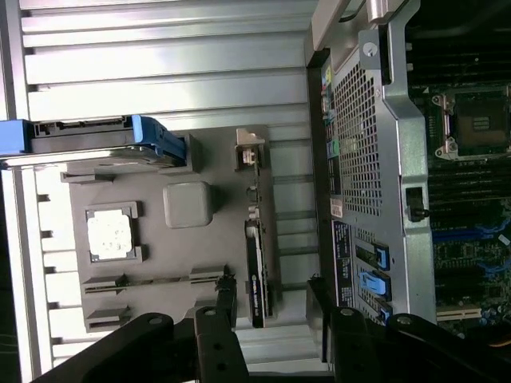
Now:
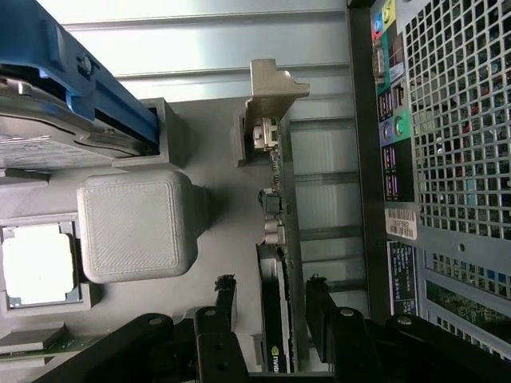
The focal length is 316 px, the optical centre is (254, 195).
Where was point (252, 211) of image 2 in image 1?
[243, 199]
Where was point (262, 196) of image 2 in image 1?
[248, 191]
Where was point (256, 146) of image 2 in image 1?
[244, 161]
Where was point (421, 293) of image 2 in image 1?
[353, 253]
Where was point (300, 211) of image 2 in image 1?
[276, 200]
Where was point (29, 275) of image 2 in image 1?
[104, 241]
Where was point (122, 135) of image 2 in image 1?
[169, 157]
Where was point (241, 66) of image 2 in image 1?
[237, 104]
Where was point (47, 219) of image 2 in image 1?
[114, 206]
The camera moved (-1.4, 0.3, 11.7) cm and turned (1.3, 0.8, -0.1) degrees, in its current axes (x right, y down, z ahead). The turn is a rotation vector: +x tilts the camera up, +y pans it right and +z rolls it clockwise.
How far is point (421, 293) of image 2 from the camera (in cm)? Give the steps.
Same point in image 1: (353, 253)
Lens distortion: small
With the camera's turn undone = (353, 253) rotated by (-1.3, -0.8, 0.1) degrees = (348, 260)
Shift in x = 348 − 421 = -73 px
Pixels from centre = 348 − 254 = 94 px
Depth = (focal length × move right − pixels from centre × move ahead) / shift = (316 × (-1.4) − 94 × 11.7) / (-73) = (-442.4 − 1099.8) / (-73) = -1542.2 / (-73) = 21.1 cm
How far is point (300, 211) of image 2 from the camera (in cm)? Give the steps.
Same point in image 1: (276, 200)
Lens distortion: small
With the camera's turn undone = (276, 200) rotated by (-1.3, -0.8, 0.1) degrees = (272, 207)
Shift in x = 272 − 300 = -28 px
Pixels from centre = 272 − 254 = 18 px
Depth = (focal length × move right − pixels from centre × move ahead) / shift = (316 × (-1.4) − 18 × 11.7) / (-28) = (-442.4 − 210.6) / (-28) = -653 / (-28) = 23.3 cm
